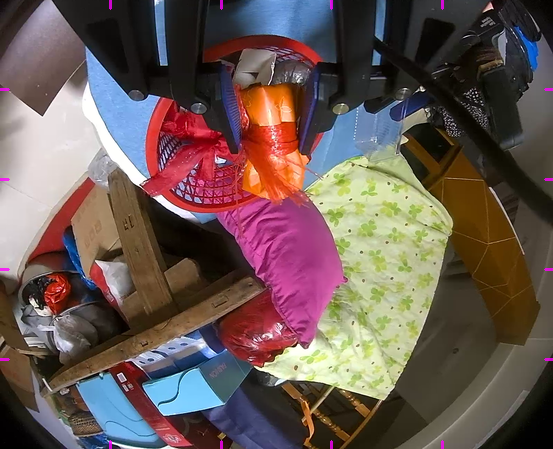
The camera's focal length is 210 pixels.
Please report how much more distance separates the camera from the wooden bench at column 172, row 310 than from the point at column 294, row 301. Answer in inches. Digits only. 3.2
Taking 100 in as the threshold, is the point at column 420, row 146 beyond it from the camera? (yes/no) No.
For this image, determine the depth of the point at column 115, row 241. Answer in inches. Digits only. 20.5
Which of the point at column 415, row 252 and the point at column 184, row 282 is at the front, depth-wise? point at column 184, row 282
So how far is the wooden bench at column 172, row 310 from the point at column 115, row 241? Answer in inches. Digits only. 12.7
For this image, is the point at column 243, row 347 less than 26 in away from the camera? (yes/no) Yes.
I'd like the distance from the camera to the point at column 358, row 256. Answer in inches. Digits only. 43.1
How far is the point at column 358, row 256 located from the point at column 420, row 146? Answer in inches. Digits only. 31.7
